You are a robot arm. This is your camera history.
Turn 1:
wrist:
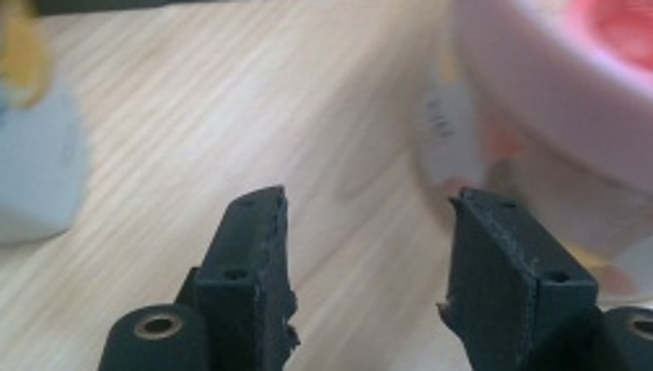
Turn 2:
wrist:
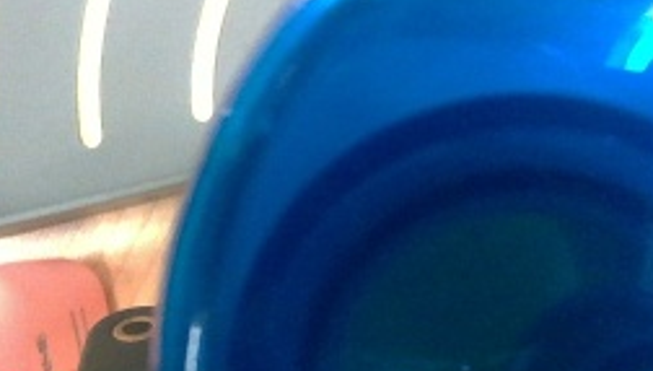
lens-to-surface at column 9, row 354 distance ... 12.5 centimetres
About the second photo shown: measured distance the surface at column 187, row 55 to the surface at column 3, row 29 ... 6.5 centimetres
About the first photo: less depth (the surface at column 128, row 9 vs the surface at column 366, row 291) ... the surface at column 366, row 291
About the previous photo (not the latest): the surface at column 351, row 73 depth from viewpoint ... 18.5 centimetres
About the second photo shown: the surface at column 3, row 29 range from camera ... 19.9 centimetres
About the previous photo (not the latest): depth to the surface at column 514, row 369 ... 7.6 centimetres
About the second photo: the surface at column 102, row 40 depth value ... 20.1 centimetres
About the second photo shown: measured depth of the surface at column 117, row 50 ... 20.1 centimetres
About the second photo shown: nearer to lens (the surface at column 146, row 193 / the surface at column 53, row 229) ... the surface at column 146, row 193
